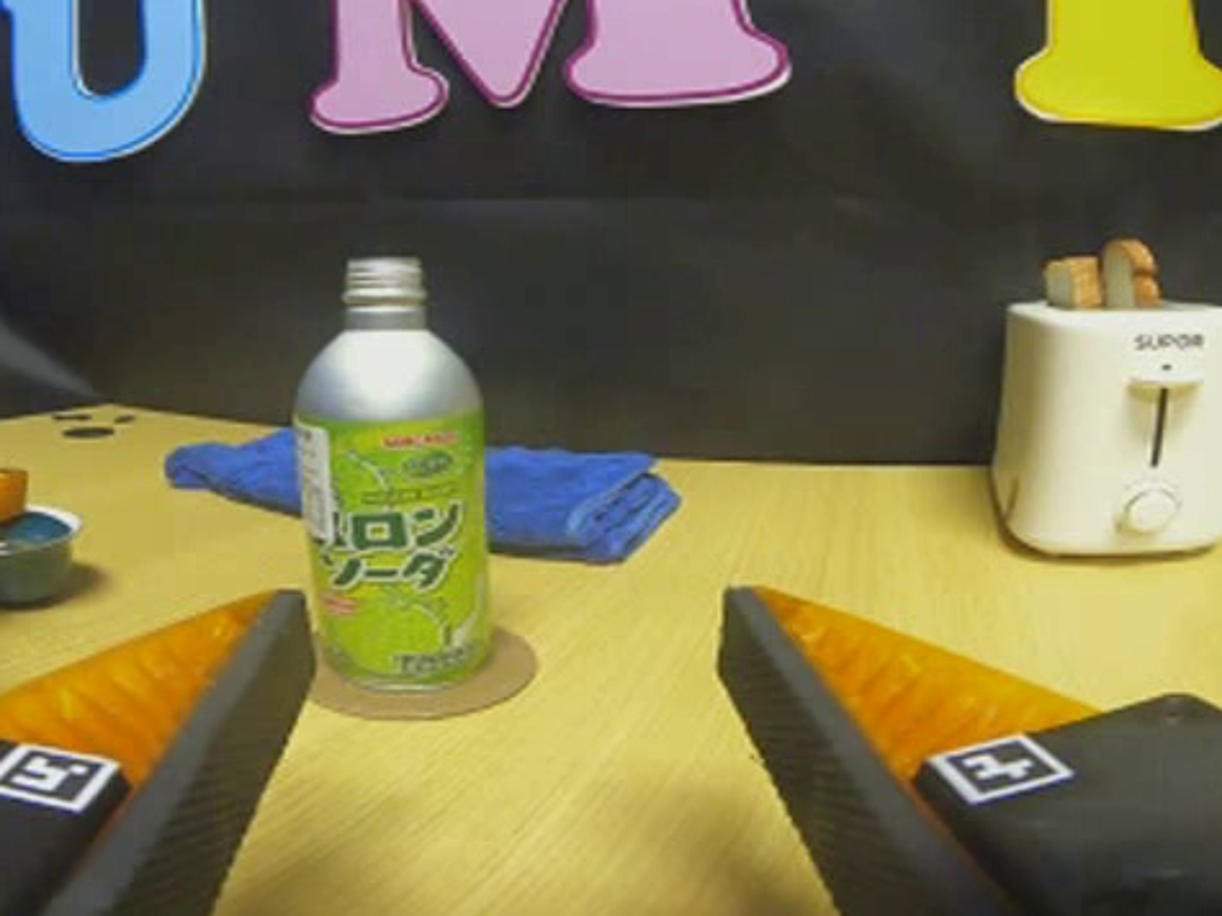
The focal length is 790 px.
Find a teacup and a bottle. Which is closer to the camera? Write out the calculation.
Teacup: at (9, 557), depth ≈ 27.0 cm
Bottle: at (392, 492), depth ≈ 23.4 cm
Depths: 23.4 < 27.0
Answer: bottle
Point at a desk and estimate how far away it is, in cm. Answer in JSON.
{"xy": [554, 881], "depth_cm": 14.5}
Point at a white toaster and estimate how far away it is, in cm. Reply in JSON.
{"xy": [1133, 423], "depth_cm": 26.9}
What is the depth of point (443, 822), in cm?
17.3
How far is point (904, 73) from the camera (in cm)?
41.4
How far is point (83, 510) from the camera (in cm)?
44.1
